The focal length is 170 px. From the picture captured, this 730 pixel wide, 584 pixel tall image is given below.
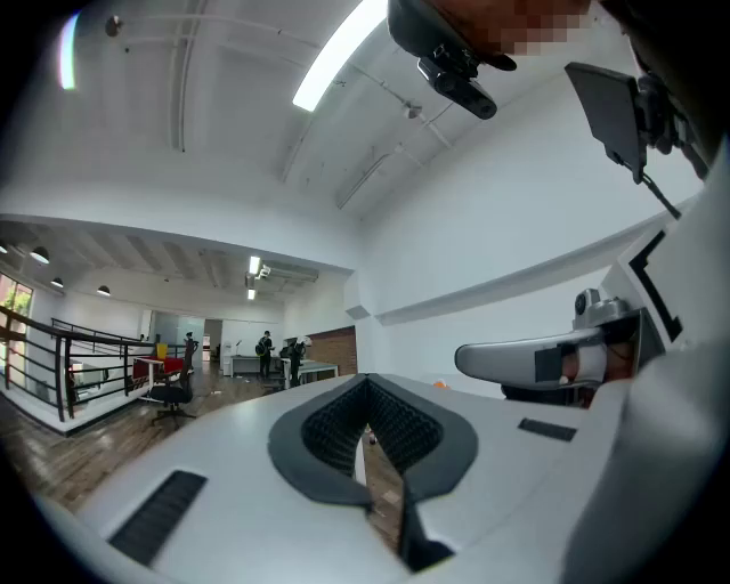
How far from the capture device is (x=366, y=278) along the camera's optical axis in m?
2.44

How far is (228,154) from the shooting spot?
1.62m

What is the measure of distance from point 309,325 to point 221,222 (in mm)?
3398

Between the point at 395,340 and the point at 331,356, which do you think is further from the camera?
the point at 331,356

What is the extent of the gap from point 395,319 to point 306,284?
12.291 feet

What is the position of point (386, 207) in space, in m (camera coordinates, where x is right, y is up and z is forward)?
(0.315, 1.200, 2.334)

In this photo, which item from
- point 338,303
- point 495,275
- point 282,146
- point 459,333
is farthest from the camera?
point 338,303

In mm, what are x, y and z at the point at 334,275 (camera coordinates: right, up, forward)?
(-628, 303, 3598)

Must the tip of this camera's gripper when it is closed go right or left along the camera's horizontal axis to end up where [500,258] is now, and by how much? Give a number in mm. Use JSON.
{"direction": "right", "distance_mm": 1025}

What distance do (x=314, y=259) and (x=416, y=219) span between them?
4.409 feet

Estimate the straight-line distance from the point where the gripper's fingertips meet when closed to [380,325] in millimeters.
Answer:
2243

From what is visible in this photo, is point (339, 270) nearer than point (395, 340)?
No

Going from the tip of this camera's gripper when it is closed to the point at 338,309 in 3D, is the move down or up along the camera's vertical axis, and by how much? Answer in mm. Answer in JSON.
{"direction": "down", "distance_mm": 333}

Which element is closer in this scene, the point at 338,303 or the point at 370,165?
the point at 370,165

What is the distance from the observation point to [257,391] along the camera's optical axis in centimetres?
354.2

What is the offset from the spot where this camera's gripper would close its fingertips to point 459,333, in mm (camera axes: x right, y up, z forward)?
(880, -360, 1354)

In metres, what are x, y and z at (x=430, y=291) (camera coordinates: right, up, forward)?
(0.645, -0.017, 1.606)

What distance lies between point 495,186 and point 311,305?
4416mm

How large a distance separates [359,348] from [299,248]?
5.250 ft

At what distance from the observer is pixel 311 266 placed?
2269 mm

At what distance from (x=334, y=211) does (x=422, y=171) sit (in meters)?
1.41

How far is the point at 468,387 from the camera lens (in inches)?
47.04

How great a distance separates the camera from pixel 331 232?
2408mm

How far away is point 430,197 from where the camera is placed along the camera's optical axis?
169.6 cm

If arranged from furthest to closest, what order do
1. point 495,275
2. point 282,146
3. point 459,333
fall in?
point 282,146
point 459,333
point 495,275

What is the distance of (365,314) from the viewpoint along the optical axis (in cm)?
234.1

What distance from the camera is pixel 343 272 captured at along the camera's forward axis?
2.50 meters
